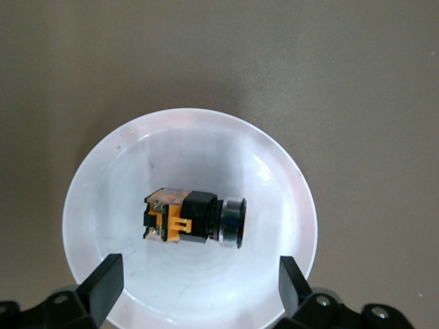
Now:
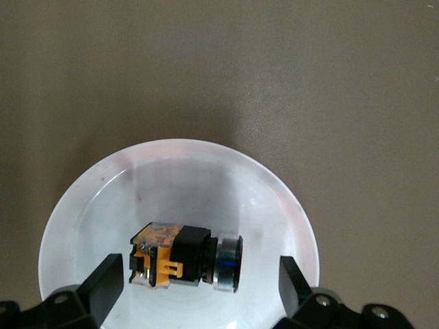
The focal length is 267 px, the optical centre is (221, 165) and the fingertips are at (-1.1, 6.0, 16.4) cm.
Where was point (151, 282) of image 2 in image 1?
[163, 237]
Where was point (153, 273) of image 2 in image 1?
[164, 228]
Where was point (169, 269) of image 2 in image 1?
[179, 225]
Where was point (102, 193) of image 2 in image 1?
[118, 161]
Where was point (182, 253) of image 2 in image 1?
[191, 211]
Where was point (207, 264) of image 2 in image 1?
[213, 222]
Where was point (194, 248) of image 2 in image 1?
[202, 207]
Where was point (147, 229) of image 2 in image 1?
[159, 192]
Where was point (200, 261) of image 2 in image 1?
[207, 219]
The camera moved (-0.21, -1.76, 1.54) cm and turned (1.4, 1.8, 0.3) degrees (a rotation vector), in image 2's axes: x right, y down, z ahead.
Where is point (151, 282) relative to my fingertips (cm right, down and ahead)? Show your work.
Match in image 1: (163, 237)
Lens distortion: small
With the camera's turn undone = (163, 237) rotated by (-1.4, -1.8, -0.3) degrees = (154, 245)
Shift in y = 245 - 282 = -37 px
Pixels from centre = 245 - 165 = 80 px
Depth = (focal length × move down - pixels from centre × move ahead) / shift = (267 × (-1.76) - 80 × 1.54) / (-37) = (-469.92 - 123.2) / (-37) = -593.12 / (-37) = 16.0 cm
Right of the camera = (x - centre x) × depth / focal length = (151 - 221) × 16.0 / 267 = -4.2 cm
Down from the camera = (y - centre y) × depth / focal length = (282 - 165) × 16.0 / 267 = 7.0 cm
Offset = (right, down, depth) - fingertips = (-4.2, 7.0, 16.0) - (-1.1, 6.0, 16.4) = (-3.1, 1.0, -0.4) cm
If I closed now, would that point be between the fingertips? maybe
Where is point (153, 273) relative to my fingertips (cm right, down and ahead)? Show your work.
Match in image 1: (164, 228)
Lens distortion: small
With the camera's turn undone = (164, 228) rotated by (-1.4, -1.8, -0.3) degrees = (155, 236)
Shift in y = 236 - 273 = -37 px
Pixels from centre = 236 - 165 = 71 px
Depth = (focal length × move down - pixels from centre × move ahead) / shift = (267 × (-1.76) - 71 × 1.54) / (-37) = (-469.92 - 109.34) / (-37) = -579.26 / (-37) = 15.7 cm
Right of the camera = (x - centre x) × depth / focal length = (153 - 221) × 15.7 / 267 = -4.0 cm
Down from the camera = (y - centre y) × depth / focal length = (273 - 165) × 15.7 / 267 = 6.4 cm
Offset = (right, down, depth) - fingertips = (-4.0, 6.4, 15.7) - (-1.1, 6.0, 16.4) = (-2.9, 0.4, -0.7) cm
If I closed now, would that point be between the fingertips? maybe
